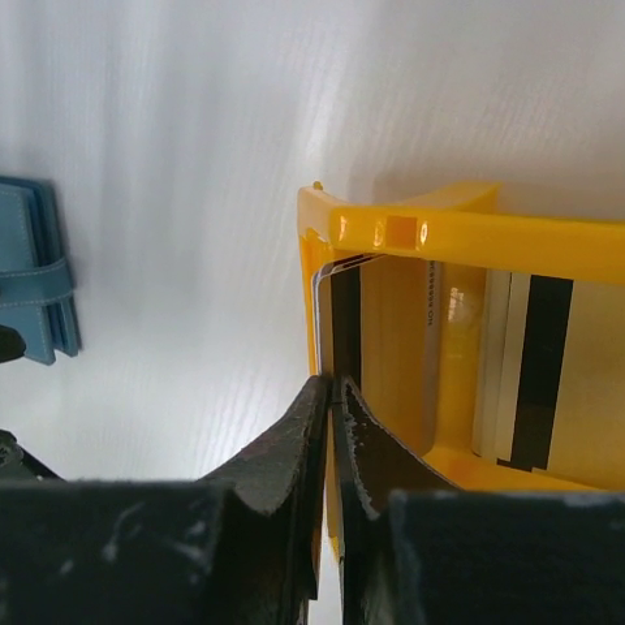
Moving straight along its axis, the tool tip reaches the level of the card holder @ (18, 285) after 109 mm.
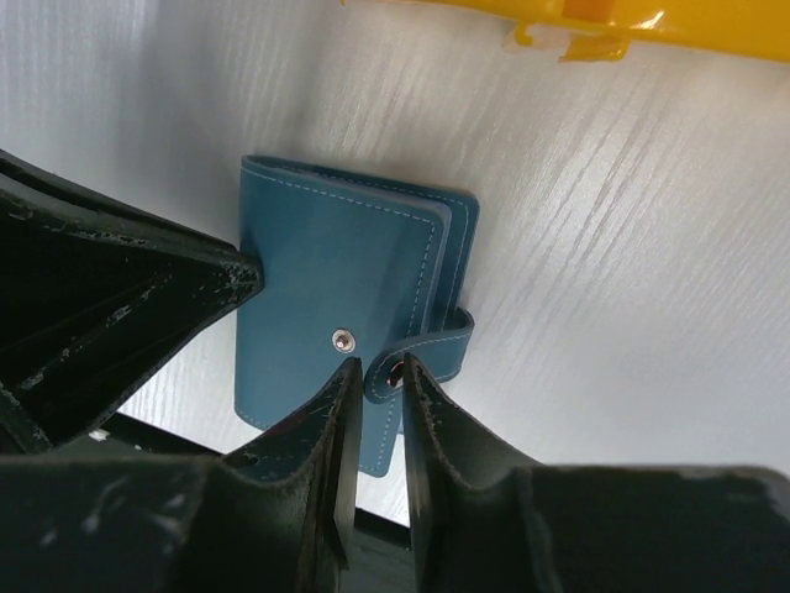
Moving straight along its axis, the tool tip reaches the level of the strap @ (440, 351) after 13 mm.
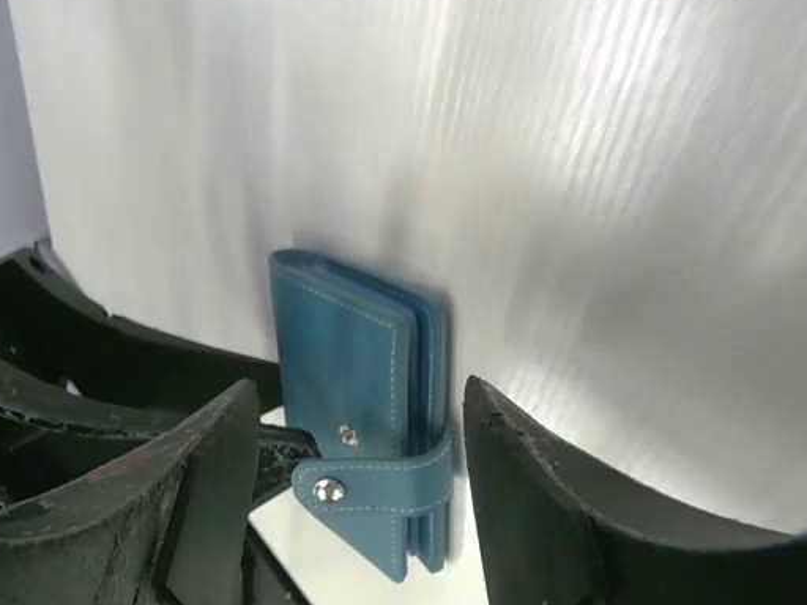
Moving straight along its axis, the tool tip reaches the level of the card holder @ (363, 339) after 33 mm.
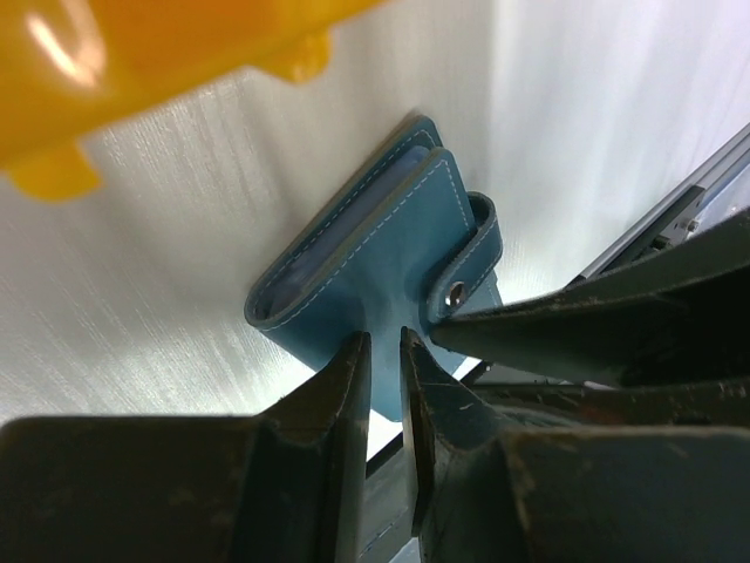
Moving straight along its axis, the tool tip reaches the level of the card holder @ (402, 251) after 16 mm.
